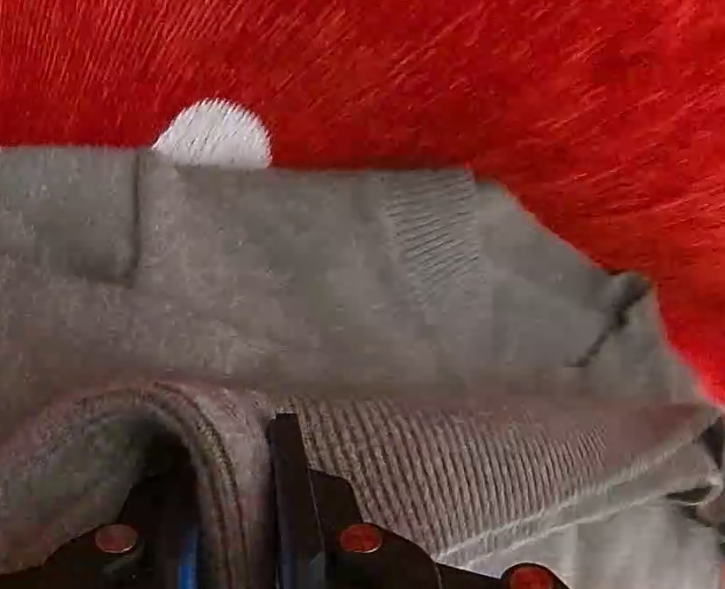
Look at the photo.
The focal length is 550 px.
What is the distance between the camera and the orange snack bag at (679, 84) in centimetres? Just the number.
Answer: orange snack bag not found
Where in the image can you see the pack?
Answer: can't see any pack
